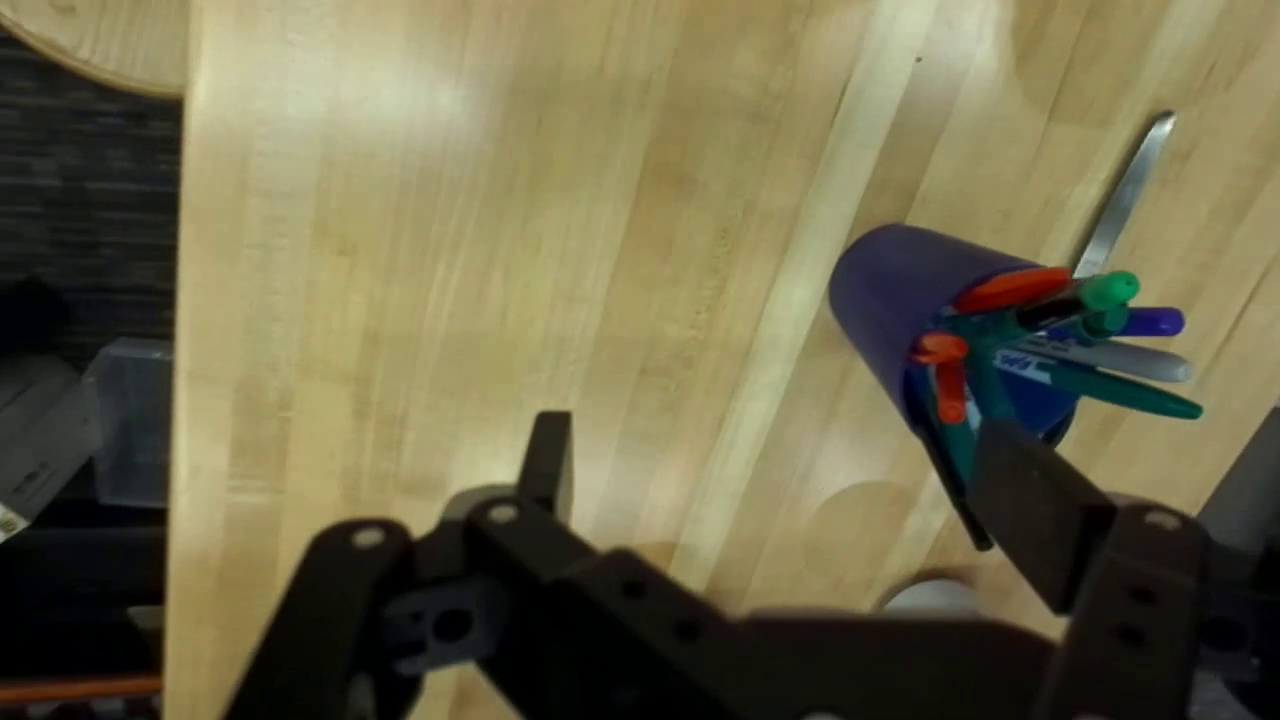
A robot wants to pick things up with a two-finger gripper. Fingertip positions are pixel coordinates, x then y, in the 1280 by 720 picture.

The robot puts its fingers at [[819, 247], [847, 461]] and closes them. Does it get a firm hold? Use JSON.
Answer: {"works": false, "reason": "misses"}

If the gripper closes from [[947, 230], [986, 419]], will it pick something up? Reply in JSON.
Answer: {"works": true}

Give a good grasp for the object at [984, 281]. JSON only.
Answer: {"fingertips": [[1005, 225], [1047, 420]]}

